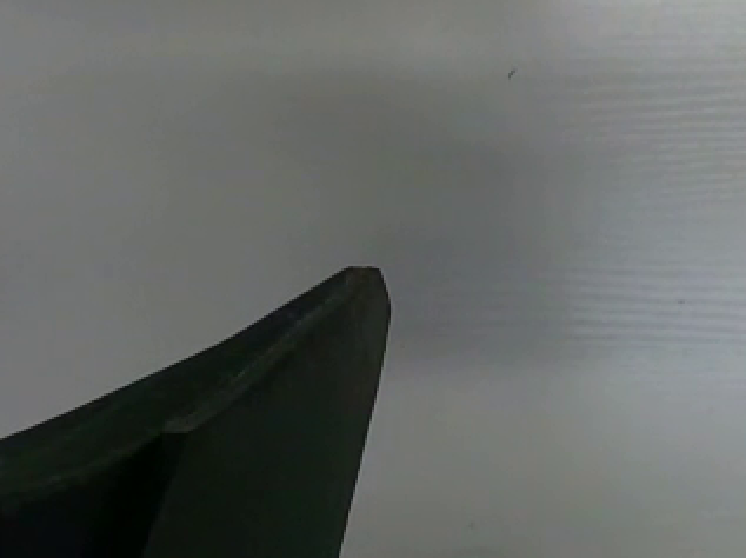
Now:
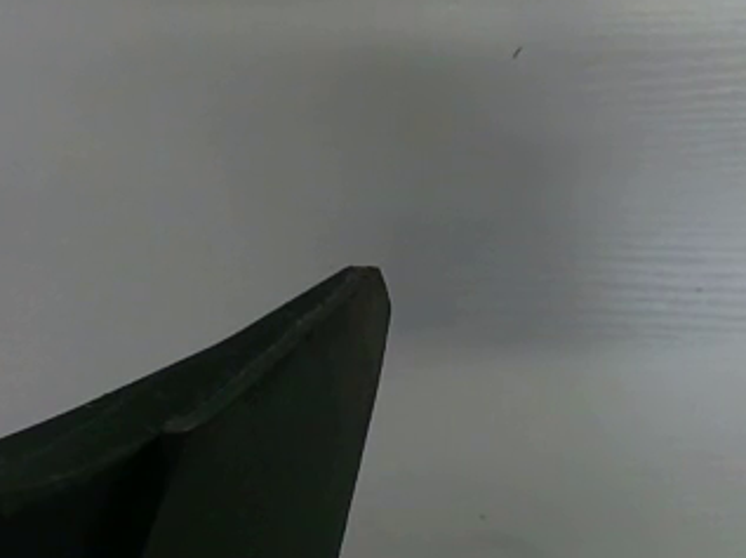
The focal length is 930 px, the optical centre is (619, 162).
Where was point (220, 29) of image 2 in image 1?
[225, 49]
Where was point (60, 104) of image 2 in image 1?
[65, 120]
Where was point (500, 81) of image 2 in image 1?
[495, 101]
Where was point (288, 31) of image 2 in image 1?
[291, 52]
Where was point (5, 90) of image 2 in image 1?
[12, 106]
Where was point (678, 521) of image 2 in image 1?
[662, 530]
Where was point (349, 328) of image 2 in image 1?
on the gripper
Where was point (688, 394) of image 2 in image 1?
[672, 404]
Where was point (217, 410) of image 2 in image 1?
on the gripper
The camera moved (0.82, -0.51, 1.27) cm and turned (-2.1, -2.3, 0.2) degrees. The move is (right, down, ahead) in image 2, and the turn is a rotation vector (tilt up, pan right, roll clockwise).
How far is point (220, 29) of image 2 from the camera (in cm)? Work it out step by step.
Match in image 1: (225, 49)
Lens distortion: small
Without the rotation = (225, 49) rotated by (2.1, 2.3, -0.2) degrees = (266, 18)
Disparity in x = 266 − 220 = 46 px
Pixels from centre = 266 − 619 = -353 px
Depth = (focal length × move right − pixels from centre × move ahead) / disparity = (930 × 0.82 − (-353) × 1.27) / 46 = (762.6 − (-448.31)) / 46 = 1210.91 / 46 = 26.3 cm
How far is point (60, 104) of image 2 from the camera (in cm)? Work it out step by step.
Match in image 1: (65, 120)
Lens distortion: too large to triangulate
Depth by eye ≈ 25.9 cm
